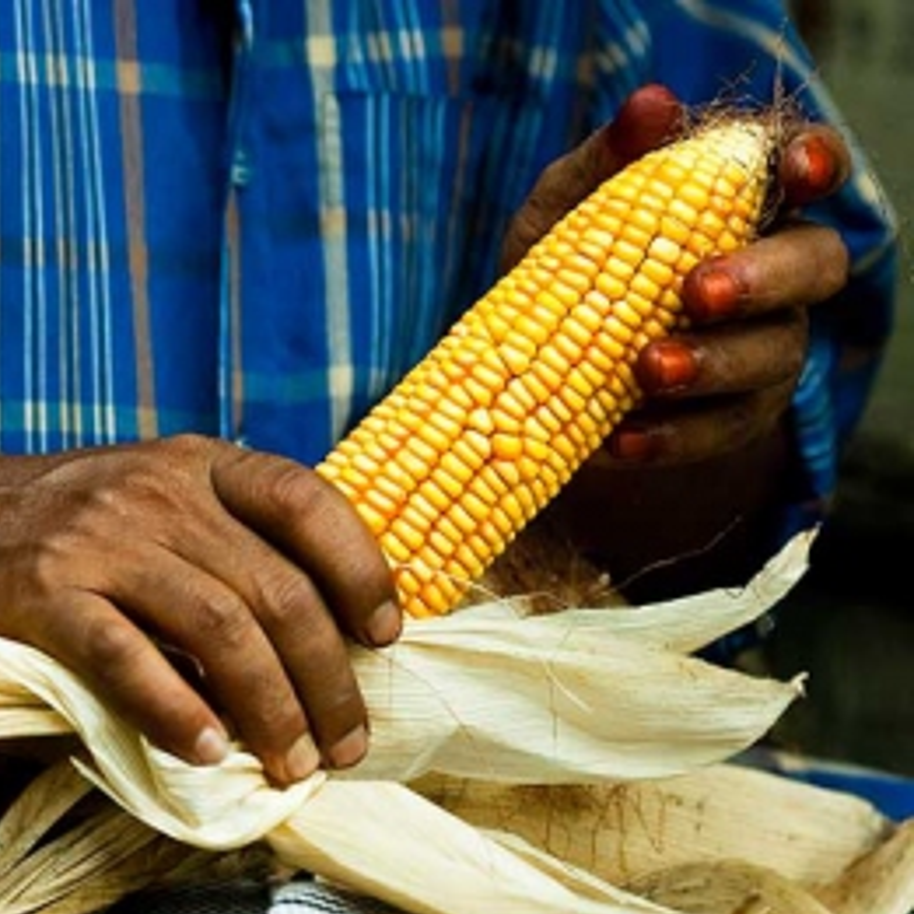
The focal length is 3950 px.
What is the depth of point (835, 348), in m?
1.15
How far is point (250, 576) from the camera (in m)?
0.88
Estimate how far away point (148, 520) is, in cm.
88.4
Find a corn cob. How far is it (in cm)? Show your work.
Location: (544, 362)
Endpoints: (383, 548), (754, 120)
Span in pixels = sqrt((754 - 383)^2 + (548 - 120)^2) = 566 px
Actual span: about 13.5 cm
Depth = focal length * actual span / span in pixels = 3950 * 13.5 / 566 = 94.2 cm
